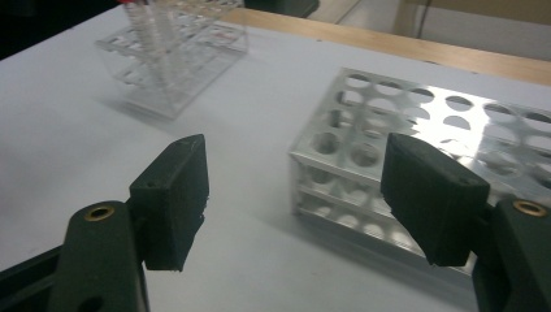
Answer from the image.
What's the spatial distance between the surface at <139, 46> and the surface at <147, 208>? Use meters. Just the number.
0.262
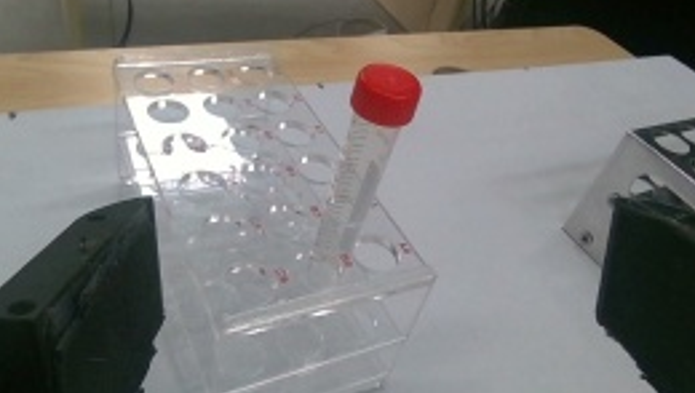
What's the spatial distance between the surface at <89, 167> and the surface at <434, 298>? Use meters. Just the number.
0.195
